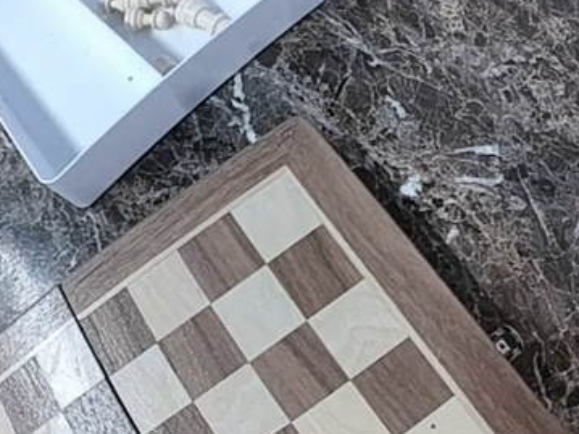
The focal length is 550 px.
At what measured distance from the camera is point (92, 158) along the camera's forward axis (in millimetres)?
264

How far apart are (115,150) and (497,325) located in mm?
205

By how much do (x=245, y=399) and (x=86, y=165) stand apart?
0.14 meters

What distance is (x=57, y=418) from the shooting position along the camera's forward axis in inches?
8.99

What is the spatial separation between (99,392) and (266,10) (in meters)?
0.21

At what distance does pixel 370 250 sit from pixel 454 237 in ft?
0.16

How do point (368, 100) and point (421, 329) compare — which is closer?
point (421, 329)

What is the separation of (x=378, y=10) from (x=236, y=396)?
8.89 inches

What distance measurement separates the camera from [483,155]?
265mm

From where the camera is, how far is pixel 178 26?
323 millimetres

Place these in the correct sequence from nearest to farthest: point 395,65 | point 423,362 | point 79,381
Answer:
point 423,362 → point 79,381 → point 395,65

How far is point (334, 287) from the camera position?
22.9 centimetres

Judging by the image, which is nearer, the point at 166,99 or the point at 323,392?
the point at 323,392

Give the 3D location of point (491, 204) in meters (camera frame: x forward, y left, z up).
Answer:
(0.255, -0.097, 0.007)

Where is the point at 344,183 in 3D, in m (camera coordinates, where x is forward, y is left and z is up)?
(0.245, -0.024, 0.015)

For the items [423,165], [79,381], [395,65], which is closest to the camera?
[79,381]

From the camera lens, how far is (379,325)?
221 millimetres

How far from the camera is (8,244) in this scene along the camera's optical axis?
29.5 centimetres

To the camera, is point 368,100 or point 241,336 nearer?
point 241,336

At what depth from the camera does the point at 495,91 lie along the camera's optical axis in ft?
0.91

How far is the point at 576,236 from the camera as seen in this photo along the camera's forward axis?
0.24 meters

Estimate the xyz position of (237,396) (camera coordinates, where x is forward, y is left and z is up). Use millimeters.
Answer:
(220, 22, -73)

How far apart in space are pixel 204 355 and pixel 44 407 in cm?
8.4
